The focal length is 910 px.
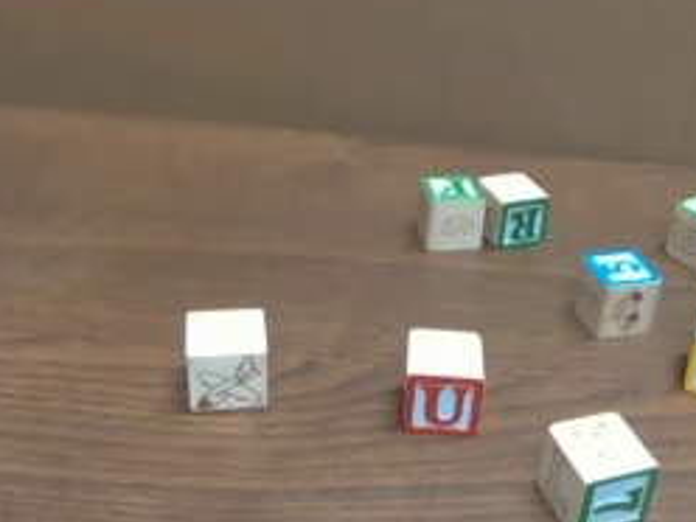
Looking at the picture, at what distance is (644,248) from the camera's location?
1.634 feet

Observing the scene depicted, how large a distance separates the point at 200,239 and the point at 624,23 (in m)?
0.299

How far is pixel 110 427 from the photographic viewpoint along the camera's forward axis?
1.183ft

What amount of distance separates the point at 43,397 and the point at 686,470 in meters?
0.254

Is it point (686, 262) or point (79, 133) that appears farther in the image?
point (79, 133)

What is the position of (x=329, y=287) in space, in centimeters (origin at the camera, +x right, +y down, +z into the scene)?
(-0.8, 1.3, 45.2)

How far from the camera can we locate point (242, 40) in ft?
2.040

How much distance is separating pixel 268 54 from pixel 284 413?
1.062 ft

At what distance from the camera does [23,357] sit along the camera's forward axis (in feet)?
1.301

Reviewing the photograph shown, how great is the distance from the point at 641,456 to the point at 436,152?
1.070ft

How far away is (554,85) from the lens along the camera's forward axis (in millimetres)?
595

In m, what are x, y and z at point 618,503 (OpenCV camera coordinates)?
(0.094, 0.085, 0.307)

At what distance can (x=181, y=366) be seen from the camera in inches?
15.54

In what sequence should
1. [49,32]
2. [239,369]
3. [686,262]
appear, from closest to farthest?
[239,369] → [686,262] → [49,32]

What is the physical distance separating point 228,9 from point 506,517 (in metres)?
0.411

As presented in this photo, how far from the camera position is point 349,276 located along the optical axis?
0.460 meters

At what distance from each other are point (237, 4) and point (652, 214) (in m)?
0.300

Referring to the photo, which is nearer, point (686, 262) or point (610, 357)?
point (610, 357)

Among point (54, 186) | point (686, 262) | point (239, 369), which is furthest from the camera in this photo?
point (54, 186)

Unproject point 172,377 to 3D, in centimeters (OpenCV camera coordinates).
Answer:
(-7.1, 4.8, 38.7)

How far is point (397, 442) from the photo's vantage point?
1.168ft

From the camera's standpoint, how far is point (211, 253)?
1.559ft

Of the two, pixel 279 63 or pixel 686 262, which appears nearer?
pixel 686 262
